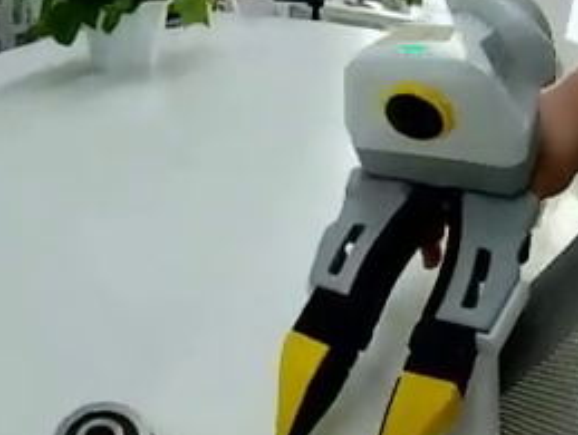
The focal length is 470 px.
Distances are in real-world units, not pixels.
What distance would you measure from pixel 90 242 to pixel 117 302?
73 mm

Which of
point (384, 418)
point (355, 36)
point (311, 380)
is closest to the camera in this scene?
point (384, 418)

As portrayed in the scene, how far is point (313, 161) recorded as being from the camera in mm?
460

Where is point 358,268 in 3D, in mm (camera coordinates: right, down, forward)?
(29, 21, 196)

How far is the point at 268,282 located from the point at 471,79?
0.179 meters

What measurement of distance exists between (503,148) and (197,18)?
655 millimetres

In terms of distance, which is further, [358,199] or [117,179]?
[117,179]

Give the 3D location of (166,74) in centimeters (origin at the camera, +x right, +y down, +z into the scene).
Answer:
(-21.0, -24.6, 76.5)

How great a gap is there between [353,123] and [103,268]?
18.5 centimetres

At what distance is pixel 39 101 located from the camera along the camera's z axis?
24.46 inches

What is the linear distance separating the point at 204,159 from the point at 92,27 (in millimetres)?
449

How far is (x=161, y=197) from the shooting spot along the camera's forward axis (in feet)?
1.227

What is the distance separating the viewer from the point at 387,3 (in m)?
3.797

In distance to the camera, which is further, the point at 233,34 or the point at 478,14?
the point at 233,34

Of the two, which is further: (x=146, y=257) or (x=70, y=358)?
(x=146, y=257)

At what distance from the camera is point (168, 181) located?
399mm

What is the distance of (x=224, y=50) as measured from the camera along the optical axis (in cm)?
99.9

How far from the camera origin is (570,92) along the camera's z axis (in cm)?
22.6

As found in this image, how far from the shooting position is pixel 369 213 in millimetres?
210

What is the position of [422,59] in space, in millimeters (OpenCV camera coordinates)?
(45, -56, 154)

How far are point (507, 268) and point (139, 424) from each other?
0.513 ft

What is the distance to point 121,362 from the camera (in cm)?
21.9

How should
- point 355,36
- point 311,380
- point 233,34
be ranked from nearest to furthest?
1. point 311,380
2. point 233,34
3. point 355,36
